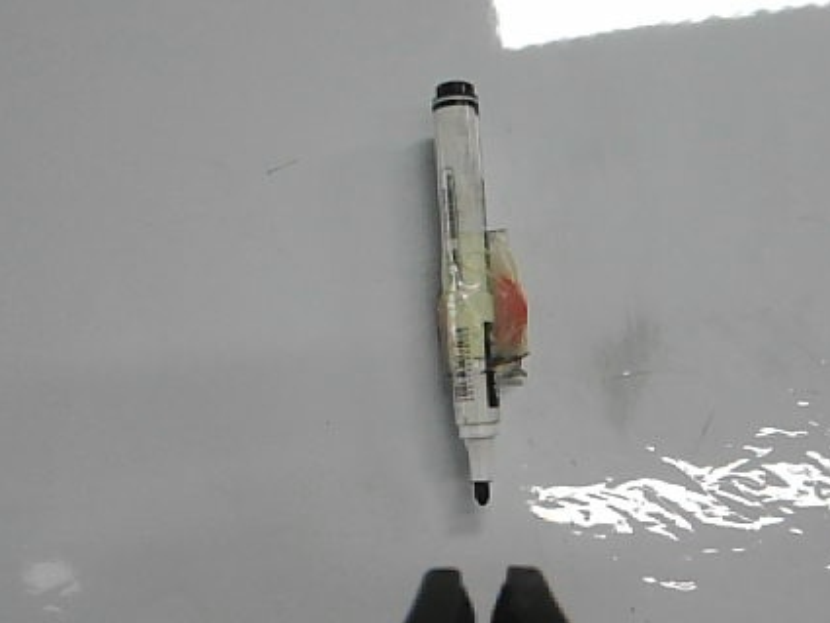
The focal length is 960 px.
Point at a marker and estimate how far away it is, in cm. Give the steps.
Pixel: (456, 110)
Opposite edges: (454, 83), (478, 500)
Size in the image = √((478 - 454)² + (500 - 83)²) = 418 px
True size ≈ 13.3 cm
Distance from the camera = focal length · true size / size in the image = 960 · 13.3 / 418 = 30.5 cm
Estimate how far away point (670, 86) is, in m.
0.34
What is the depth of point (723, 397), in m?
0.33
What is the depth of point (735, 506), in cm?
32.4
